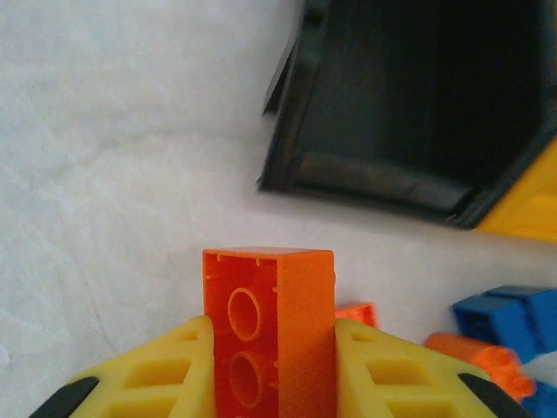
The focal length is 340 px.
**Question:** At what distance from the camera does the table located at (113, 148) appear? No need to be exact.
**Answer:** 18 cm

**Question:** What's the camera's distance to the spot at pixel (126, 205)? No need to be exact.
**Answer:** 18 cm

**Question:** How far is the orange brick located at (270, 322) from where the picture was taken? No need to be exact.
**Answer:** 8 cm

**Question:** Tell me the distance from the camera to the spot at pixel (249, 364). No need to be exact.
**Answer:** 9 cm

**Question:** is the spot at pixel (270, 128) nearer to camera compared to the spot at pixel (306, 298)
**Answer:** no

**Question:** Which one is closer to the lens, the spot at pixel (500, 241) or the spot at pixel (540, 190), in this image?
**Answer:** the spot at pixel (540, 190)

